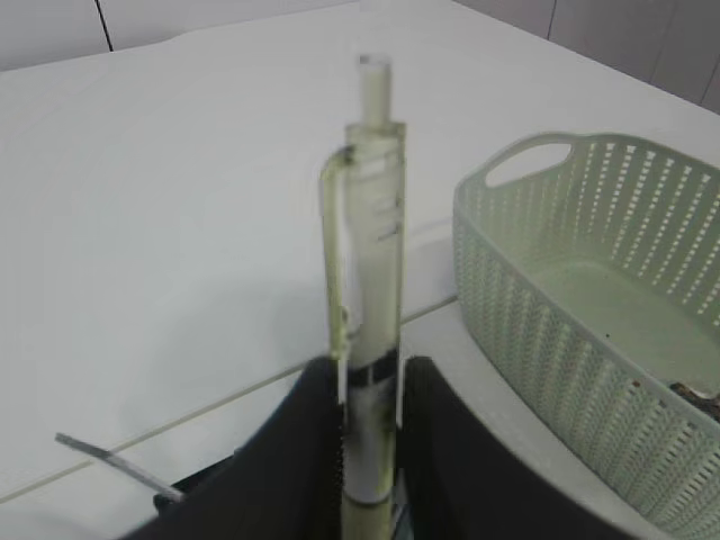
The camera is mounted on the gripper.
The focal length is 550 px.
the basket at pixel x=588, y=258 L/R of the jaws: right
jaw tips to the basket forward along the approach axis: 0.262m
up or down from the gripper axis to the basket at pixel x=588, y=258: down
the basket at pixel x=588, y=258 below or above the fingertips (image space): above
